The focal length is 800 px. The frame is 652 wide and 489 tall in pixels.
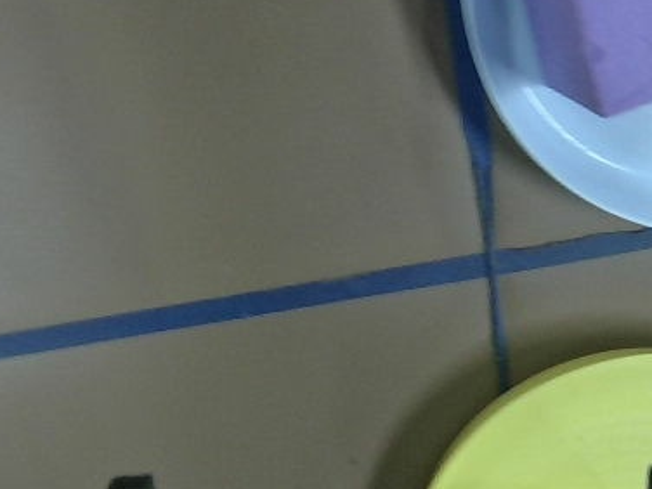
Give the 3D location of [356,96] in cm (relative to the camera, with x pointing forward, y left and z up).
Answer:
(28.3, -1.1, 5.3)

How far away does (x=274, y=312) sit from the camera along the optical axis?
310mm

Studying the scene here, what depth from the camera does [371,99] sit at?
0.929ft

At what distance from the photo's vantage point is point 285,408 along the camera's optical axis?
12.82 inches

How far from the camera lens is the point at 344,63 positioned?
0.278m

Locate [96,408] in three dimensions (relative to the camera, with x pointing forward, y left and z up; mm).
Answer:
(324, 91, -65)

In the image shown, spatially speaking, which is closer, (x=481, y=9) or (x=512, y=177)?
(x=481, y=9)

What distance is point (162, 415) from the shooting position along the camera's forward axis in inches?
12.81

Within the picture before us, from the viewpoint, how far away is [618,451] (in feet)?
1.087

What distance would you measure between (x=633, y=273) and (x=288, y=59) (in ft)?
0.510

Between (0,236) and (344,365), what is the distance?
0.138 metres

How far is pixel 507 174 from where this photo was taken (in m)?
0.294

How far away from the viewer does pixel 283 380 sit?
1.053 ft

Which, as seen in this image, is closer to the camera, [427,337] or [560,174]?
[560,174]

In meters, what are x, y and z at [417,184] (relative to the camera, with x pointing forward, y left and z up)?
(0.295, -0.034, 0.022)

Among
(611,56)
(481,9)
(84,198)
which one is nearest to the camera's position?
(611,56)

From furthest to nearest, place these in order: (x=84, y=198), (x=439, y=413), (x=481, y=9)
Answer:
(x=439, y=413) → (x=84, y=198) → (x=481, y=9)

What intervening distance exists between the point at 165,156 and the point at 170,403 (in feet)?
0.330

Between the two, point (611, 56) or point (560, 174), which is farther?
point (560, 174)

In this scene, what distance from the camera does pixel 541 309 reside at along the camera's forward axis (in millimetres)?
313

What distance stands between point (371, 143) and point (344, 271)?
51mm

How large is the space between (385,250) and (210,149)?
2.96 inches

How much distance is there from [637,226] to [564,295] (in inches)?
1.50
